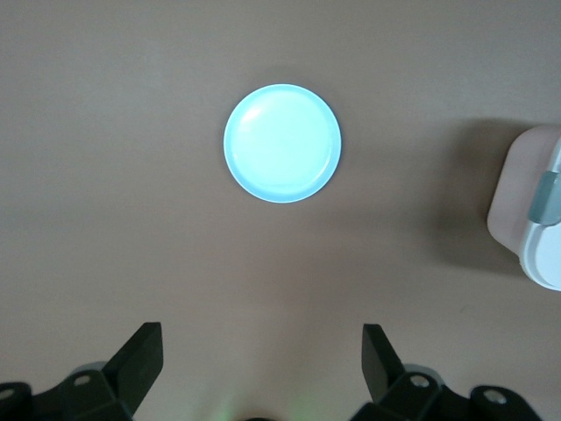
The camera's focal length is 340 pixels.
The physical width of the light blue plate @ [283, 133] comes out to 19 centimetres.
